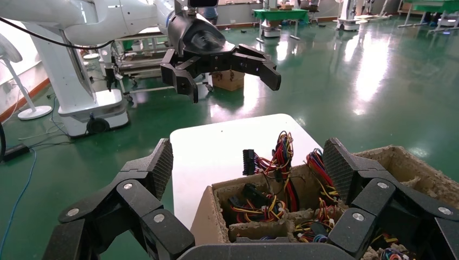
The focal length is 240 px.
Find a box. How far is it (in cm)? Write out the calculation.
Position in the image: (228, 78)
Opposite edges: (212, 80), (243, 80)
Apparent size = 243 − 212 = 31 px
Real size ≈ 43.2 cm
Depth = focal length × real size ÷ apparent size = 240 × 43.2 ÷ 31 = 334.5 cm
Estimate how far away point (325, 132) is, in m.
2.196
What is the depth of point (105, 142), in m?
2.268
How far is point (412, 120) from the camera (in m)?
2.293
